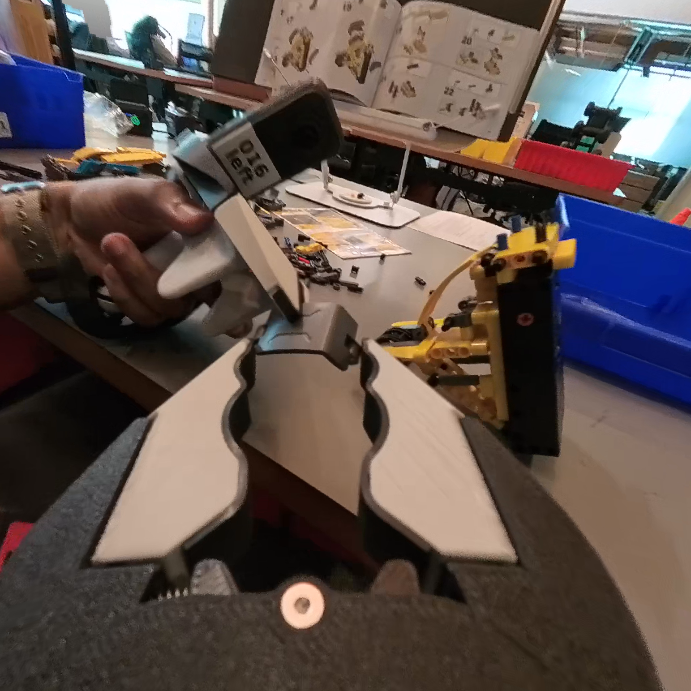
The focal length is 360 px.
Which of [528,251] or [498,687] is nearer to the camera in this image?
[498,687]

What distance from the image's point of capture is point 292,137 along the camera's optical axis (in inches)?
9.63

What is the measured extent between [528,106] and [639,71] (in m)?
5.366

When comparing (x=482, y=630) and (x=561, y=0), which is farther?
(x=561, y=0)

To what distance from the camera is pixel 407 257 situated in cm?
50.8

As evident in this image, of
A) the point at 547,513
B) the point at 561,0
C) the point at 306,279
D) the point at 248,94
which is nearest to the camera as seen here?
the point at 547,513

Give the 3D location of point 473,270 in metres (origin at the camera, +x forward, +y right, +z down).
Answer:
(0.216, 0.070, -0.040)

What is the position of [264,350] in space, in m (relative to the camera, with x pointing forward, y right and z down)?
(0.144, -0.034, 0.003)

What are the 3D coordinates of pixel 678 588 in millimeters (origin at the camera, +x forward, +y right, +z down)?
(180, 159, 118)

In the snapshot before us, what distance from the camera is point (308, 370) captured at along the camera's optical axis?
254mm

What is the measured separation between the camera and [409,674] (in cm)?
4.3

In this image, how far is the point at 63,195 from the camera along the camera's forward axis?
207 millimetres

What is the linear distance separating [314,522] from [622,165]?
6.192ft

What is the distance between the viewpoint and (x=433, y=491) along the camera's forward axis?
7.4 centimetres

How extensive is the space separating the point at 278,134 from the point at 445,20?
1.417ft

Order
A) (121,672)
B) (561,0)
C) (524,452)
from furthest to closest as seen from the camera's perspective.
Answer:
(561,0) > (524,452) > (121,672)

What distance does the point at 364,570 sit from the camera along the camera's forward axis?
178mm

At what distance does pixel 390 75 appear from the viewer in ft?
1.779

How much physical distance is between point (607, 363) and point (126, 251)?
39.0cm

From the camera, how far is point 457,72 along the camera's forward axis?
1.748 feet

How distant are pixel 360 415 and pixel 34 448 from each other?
257 mm

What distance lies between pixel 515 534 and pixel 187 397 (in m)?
0.083

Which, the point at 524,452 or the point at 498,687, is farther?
the point at 524,452
